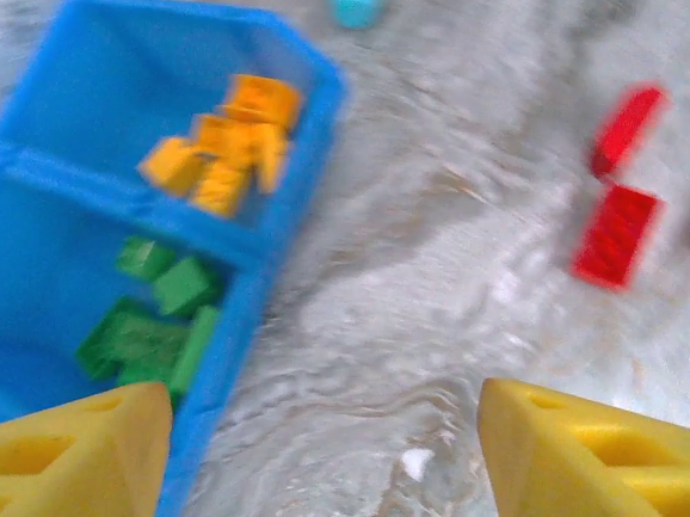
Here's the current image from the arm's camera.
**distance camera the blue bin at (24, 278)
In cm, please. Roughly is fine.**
About 41 centimeters

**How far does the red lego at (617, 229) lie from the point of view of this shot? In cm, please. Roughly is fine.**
About 29 centimeters

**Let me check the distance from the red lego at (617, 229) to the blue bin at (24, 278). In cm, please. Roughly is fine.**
About 46 centimeters

